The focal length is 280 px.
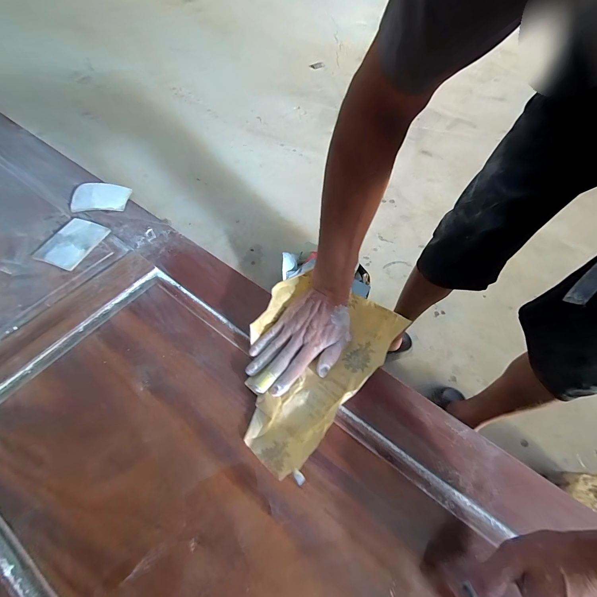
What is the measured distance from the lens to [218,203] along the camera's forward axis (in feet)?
3.795

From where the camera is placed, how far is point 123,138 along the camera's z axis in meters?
1.331

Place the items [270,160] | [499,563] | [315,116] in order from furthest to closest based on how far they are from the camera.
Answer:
1. [315,116]
2. [270,160]
3. [499,563]

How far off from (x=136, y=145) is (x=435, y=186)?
1.408 meters

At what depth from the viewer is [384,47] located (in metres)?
0.235

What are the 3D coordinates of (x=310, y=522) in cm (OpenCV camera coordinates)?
(1.3, 24.8, 31.3)

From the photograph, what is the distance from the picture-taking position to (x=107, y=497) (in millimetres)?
315

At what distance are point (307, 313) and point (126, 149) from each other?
139.1 centimetres

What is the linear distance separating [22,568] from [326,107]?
1898 millimetres

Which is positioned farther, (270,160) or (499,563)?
(270,160)

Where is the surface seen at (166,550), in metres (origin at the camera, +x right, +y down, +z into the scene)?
(-0.137, 0.262, 0.295)

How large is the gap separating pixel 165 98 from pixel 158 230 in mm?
1450

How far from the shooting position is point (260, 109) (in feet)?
4.996

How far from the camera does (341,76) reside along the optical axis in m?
1.763

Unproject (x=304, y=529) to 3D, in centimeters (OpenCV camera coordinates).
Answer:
(0.6, 25.2, 31.0)

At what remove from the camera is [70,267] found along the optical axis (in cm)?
46.2

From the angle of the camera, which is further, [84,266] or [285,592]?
[84,266]

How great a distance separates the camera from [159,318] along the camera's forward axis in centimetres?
43.2

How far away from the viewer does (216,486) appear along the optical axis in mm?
325

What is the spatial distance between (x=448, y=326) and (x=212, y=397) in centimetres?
82.7

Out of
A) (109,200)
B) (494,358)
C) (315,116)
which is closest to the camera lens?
(109,200)

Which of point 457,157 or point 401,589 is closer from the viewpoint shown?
point 401,589

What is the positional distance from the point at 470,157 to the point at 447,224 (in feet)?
4.190
